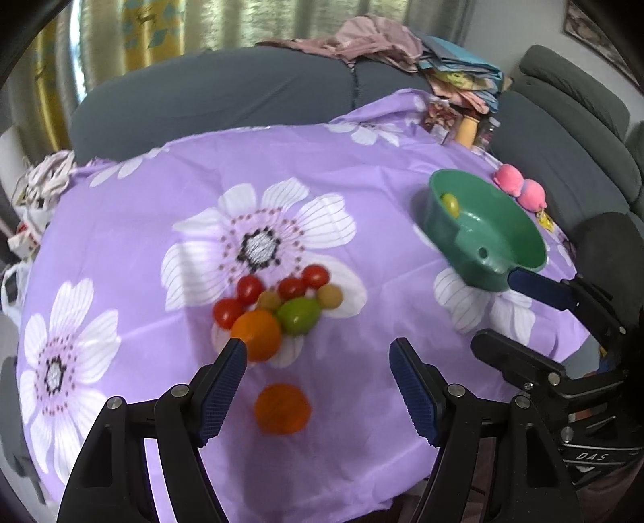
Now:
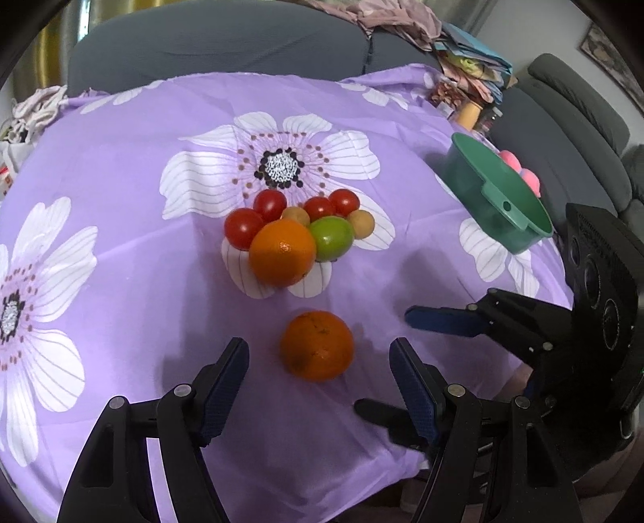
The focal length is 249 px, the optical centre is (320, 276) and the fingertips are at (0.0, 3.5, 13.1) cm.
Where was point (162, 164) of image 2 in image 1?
[161, 256]
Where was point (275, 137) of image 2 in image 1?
[253, 218]
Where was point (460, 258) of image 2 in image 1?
[434, 313]
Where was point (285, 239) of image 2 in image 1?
[252, 331]
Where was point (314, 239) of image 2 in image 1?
[280, 325]
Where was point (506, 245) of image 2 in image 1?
[489, 286]
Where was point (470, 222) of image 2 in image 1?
[446, 274]
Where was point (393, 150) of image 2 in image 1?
[371, 206]
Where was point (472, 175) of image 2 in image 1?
[447, 223]
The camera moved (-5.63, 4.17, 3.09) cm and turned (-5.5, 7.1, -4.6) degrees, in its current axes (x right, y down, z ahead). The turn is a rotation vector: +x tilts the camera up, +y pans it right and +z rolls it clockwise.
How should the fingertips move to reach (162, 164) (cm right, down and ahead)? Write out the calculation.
Match in image 1: (161, 256)
Lens distortion: too large to triangulate
Depth by eye: about 17.1 cm
Right of the camera: about -14.1 cm
Down from the camera: about -9.9 cm
Offset = (right, down, depth) - fingertips = (-14.1, -9.9, 17.1) - (0.0, 3.5, 13.1) = (-14.1, -13.4, 4.0) cm
Would closing now pinch that exact spot? no
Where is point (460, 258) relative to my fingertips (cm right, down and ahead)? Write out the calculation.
Match in image 1: (434, 313)
Lens distortion: too large to triangulate
Depth by eye: about 22.5 cm
Right of the camera: about 14.2 cm
Down from the camera: about -1.8 cm
Offset = (right, down, depth) - fingertips = (14.2, -1.8, 22.5) - (0.0, 3.5, 13.1) = (14.2, -5.3, 9.4) cm
Would closing now pinch that exact spot? no
